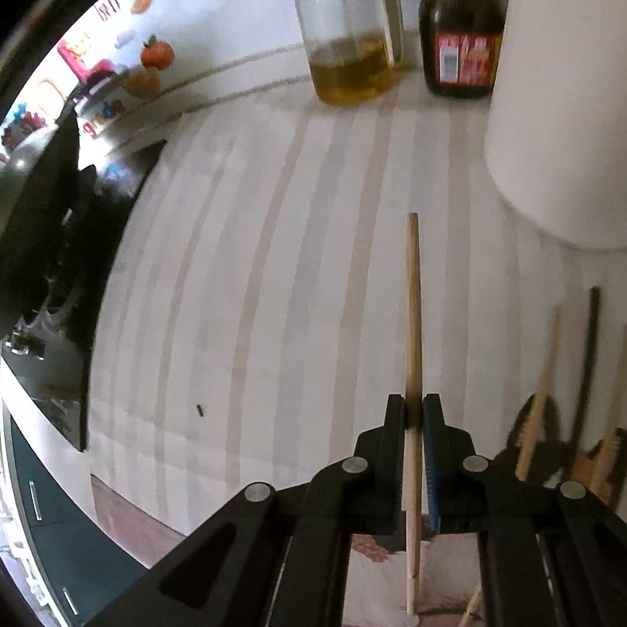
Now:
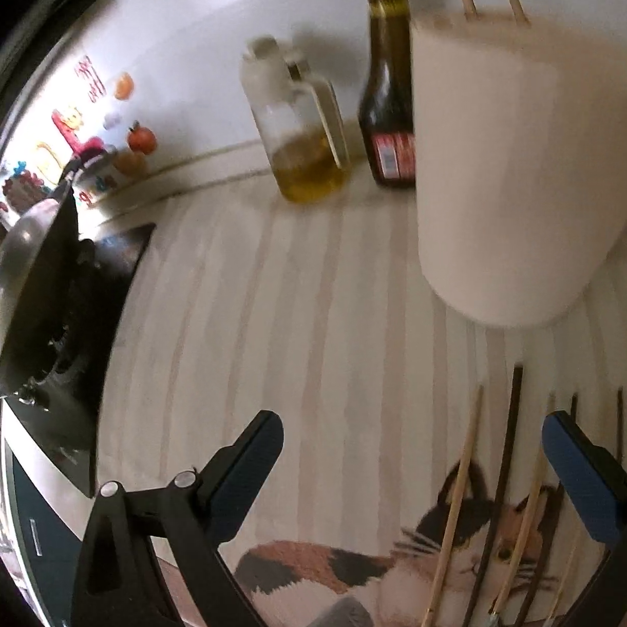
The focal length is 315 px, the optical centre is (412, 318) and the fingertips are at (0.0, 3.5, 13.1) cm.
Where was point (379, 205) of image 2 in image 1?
[433, 109]
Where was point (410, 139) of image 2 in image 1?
[477, 40]
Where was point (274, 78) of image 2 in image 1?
out of view
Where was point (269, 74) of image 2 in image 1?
out of view
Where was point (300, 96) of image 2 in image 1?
out of view
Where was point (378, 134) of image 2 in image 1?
[441, 33]
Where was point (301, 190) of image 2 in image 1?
[341, 93]
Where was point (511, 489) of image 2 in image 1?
[586, 429]
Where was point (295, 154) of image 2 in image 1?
[341, 48]
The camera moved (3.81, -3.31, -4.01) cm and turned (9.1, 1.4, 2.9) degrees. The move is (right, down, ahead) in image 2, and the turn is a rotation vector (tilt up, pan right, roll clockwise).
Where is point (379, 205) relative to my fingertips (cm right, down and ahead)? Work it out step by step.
Same point in image 1: (433, 109)
Lens distortion: too large to triangulate
Estimated depth ≈ 30.4 cm
Right of the camera ≈ -3.4 cm
Down from the camera ≈ -11.5 cm
From the fingertips = (right, down, depth) - fingertips = (-3.4, -11.5, 30.4) - (0.0, 3.5, 13.1) = (-3.4, -15.0, 17.3) cm
Between the fingers? no
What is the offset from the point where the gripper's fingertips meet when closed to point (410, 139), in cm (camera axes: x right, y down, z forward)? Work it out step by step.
Same point in image 1: (477, 40)
Lens distortion: too large to triangulate
Estimated depth ≈ 24.4 cm
Right of the camera ≈ -0.2 cm
Down from the camera ≈ -15.7 cm
From the fingertips = (right, down, depth) - fingertips = (-0.2, -15.7, 24.4) - (0.0, 3.5, 13.1) = (-0.2, -19.2, 11.3) cm
Between the fingers? no
